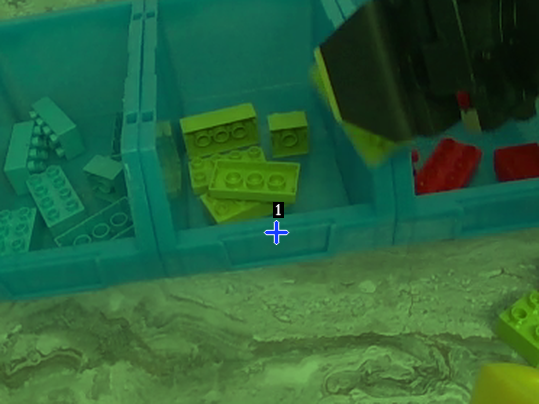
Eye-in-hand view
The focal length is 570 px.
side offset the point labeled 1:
3.8 centimeters right
